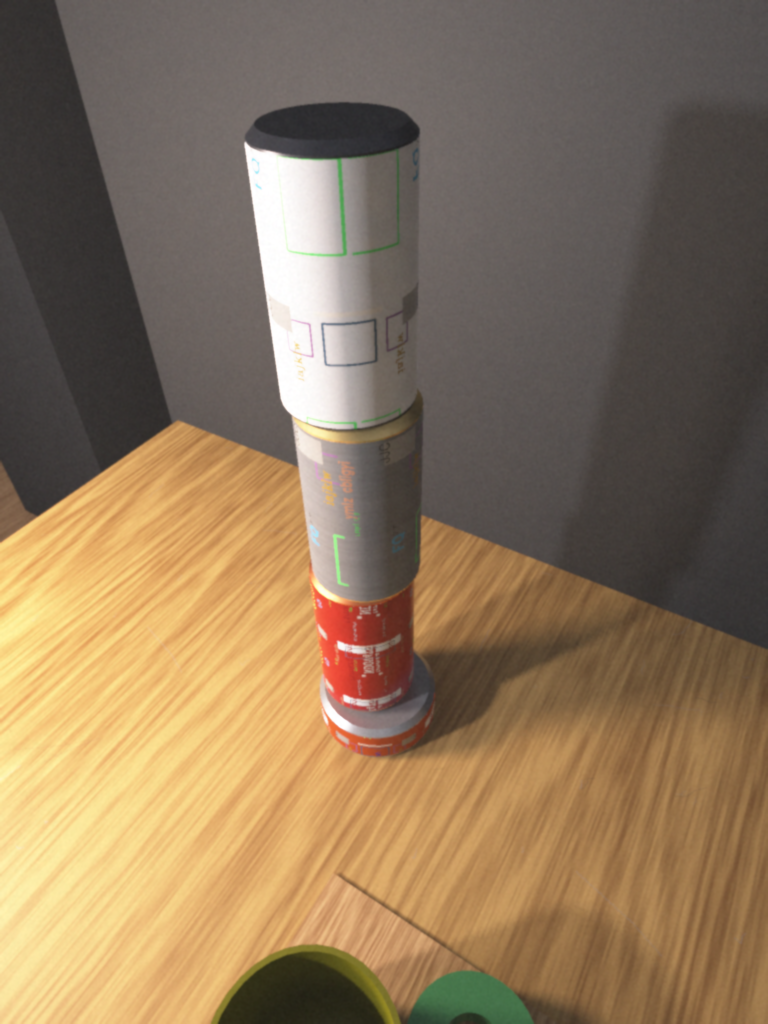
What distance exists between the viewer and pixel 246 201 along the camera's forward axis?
57.1 cm

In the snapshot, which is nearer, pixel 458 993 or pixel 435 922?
pixel 458 993

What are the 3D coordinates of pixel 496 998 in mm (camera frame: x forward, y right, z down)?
(366, 60, 261)

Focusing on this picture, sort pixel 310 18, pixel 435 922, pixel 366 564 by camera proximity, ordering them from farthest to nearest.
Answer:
1. pixel 310 18
2. pixel 435 922
3. pixel 366 564

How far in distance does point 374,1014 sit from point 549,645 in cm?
29.1

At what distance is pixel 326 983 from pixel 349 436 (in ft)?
0.962

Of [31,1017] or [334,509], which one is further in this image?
[31,1017]

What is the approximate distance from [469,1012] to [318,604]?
0.233 meters

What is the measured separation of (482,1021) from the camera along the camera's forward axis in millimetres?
367

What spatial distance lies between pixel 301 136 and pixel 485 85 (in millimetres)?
242

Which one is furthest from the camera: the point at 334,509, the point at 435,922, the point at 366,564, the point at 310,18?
the point at 310,18

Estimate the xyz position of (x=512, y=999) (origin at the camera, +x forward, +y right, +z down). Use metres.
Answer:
(0.366, 0.069, 0.262)

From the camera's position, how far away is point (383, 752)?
19.10 inches

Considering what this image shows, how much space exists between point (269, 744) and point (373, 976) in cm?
20.4

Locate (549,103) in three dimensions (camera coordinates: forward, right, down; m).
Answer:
(0.406, 0.099, -0.243)

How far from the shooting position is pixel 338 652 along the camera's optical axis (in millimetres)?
439

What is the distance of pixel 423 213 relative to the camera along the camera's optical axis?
49.1 cm

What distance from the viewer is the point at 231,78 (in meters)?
0.510

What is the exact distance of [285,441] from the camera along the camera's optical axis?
73.3 cm

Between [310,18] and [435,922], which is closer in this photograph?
[435,922]

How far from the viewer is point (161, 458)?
0.765 m

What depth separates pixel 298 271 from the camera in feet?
0.863

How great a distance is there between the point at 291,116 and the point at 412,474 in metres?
0.166
